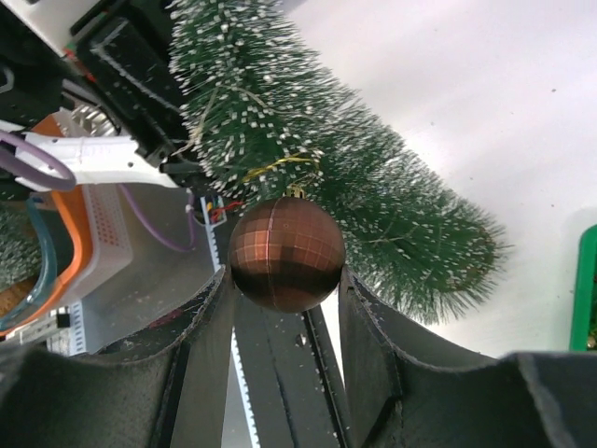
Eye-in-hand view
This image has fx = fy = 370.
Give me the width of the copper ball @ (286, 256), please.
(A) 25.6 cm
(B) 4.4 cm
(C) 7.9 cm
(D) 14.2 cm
(B) 4.4 cm
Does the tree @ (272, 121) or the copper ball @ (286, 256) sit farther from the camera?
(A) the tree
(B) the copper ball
(A) the tree
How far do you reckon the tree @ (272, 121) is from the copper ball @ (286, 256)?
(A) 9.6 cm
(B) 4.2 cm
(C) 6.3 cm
(C) 6.3 cm
